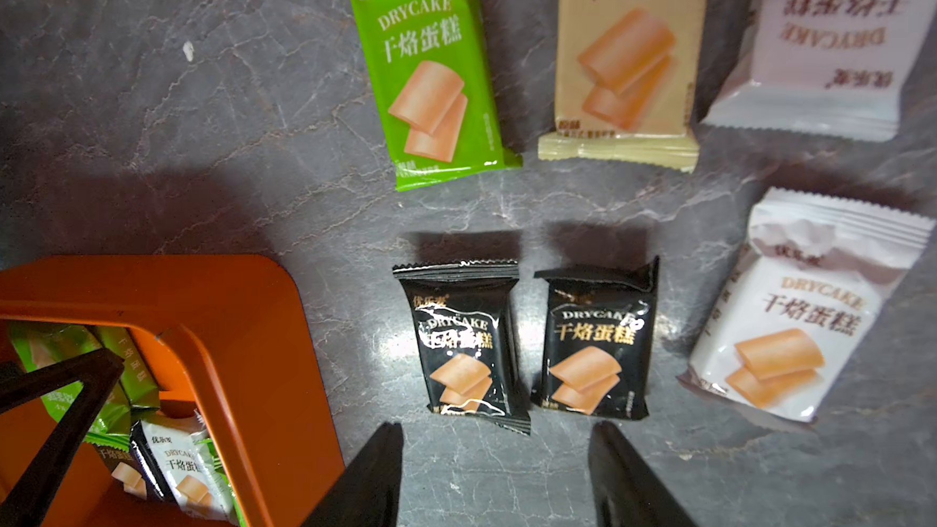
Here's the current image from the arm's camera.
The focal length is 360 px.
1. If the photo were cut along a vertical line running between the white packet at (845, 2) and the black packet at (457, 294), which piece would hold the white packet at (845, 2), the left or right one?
Right.
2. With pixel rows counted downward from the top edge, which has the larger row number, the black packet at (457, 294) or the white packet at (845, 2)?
The black packet.
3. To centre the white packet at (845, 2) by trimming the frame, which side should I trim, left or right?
Left.
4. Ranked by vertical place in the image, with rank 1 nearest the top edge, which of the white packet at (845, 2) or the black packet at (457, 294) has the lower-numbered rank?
The white packet.
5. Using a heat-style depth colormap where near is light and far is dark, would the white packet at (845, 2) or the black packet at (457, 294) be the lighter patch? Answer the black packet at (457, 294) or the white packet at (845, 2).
The white packet.
